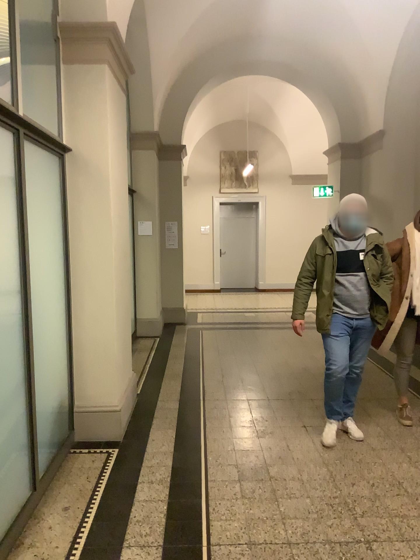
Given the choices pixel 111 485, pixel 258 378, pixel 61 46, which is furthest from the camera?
pixel 258 378

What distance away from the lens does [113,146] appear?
11.9 feet

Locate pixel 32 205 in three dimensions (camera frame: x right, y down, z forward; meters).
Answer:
(-1.13, -0.44, 2.98)

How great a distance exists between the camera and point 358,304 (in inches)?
133

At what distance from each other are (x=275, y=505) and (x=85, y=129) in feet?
9.24

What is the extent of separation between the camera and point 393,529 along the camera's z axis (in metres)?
2.48

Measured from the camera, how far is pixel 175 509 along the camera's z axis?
2.64m

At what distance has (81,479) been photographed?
295 centimetres

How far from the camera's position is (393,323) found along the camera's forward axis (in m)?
3.43

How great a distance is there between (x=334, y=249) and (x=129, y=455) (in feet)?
6.86

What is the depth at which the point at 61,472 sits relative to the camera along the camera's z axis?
3.01 metres

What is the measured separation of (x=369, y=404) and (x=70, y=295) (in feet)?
9.26

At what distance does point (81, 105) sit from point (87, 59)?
0.33 meters

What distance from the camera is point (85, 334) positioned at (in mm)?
3512

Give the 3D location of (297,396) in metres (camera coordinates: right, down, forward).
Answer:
(0.84, 1.17, 4.44)

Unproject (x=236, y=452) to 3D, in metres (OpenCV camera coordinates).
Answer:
(0.19, 1.27, 3.31)

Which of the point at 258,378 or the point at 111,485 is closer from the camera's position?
the point at 111,485

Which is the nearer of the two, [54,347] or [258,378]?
[54,347]

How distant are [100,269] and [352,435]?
2.31 meters

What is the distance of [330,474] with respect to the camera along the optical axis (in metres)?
3.02

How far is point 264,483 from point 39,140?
2.48 metres

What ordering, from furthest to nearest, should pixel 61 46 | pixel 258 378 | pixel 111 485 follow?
pixel 258 378 > pixel 61 46 > pixel 111 485
